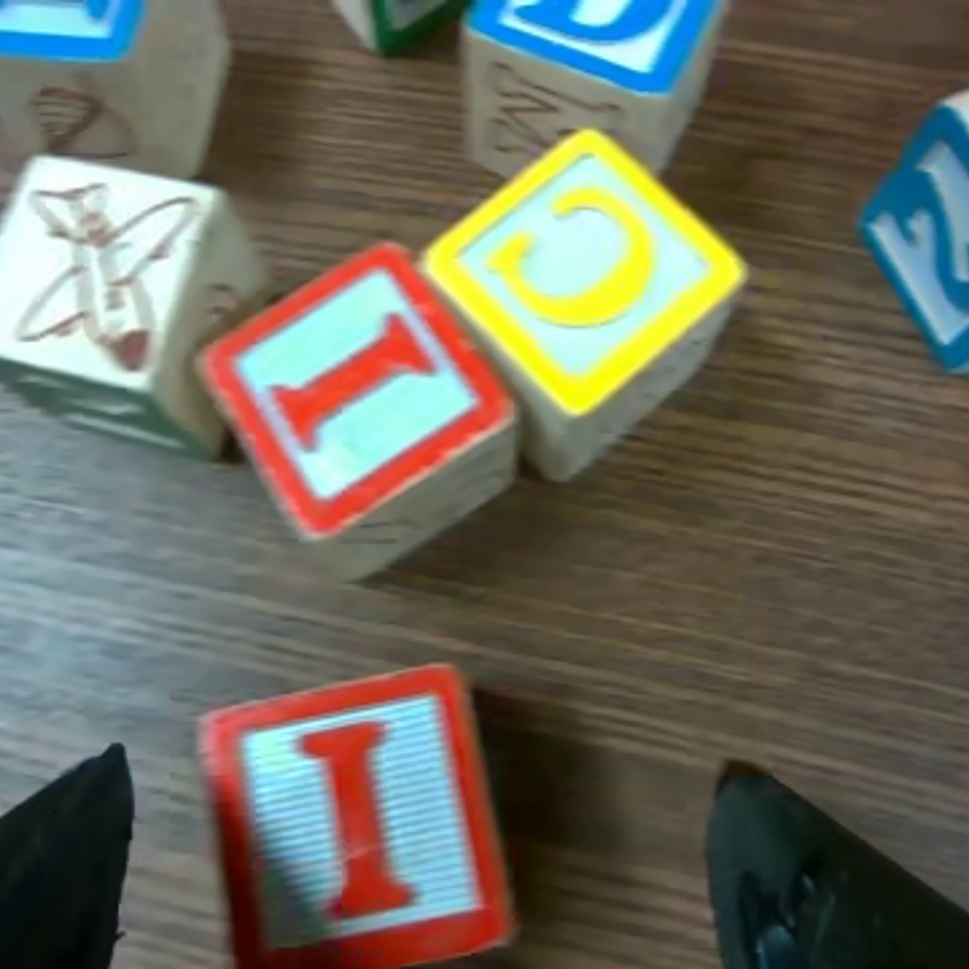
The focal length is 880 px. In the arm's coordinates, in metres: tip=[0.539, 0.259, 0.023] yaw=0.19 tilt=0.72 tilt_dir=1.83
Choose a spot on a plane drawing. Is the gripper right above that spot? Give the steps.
Plane drawing: pixel (98, 278)
Spot straight below the gripper: (417, 802)
Error right in the image ≈ -0.042 m
Error up in the image ≈ 0.064 m
Image right, in the arm's axes = (cos(yaw), sin(yaw)) = (cos(0.19), sin(0.19)) = (0.982, 0.189)
Image up, in the arm's axes = (-sin(yaw), cos(yaw)) = (-0.189, 0.982)
Move = error right × image right + error up × image up = -0.042 × (0.982, 0.189) + 0.064 × (-0.189, 0.982) = (-0.053, 0.055) m
Goal = tip + move = (0.539, 0.259) + (-0.053, 0.055) = (0.486, 0.314) m
Length of the move = √((-0.053)² + 0.055²) = 0.076 m
Lined up (within 0.02 m)? 0.076 ≥ 0.02, so no
